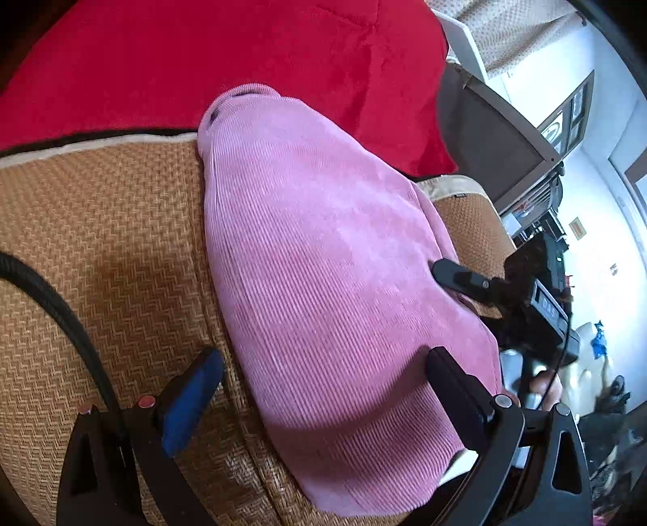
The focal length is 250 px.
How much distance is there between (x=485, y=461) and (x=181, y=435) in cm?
9.8

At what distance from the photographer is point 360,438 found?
0.098 metres

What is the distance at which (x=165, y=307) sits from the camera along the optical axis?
134 millimetres

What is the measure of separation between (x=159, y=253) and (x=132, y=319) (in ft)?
0.171

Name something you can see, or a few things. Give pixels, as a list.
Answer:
- woven mat (101, 227)

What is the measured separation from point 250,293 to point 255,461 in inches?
3.90

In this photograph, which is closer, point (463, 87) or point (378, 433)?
point (378, 433)

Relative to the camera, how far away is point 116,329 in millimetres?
109

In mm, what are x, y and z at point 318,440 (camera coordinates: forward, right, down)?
(100, -1, 77)

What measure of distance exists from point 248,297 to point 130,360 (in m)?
0.084

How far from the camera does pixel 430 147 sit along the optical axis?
559mm

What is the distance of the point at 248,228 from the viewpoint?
5.31 inches

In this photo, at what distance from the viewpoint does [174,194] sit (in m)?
0.176

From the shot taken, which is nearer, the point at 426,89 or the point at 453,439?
the point at 453,439

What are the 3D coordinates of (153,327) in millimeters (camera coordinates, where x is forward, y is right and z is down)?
(124, -103, 31)

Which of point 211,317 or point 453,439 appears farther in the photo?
point 211,317

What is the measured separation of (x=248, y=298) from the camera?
12.3cm

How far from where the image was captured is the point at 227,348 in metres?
0.141
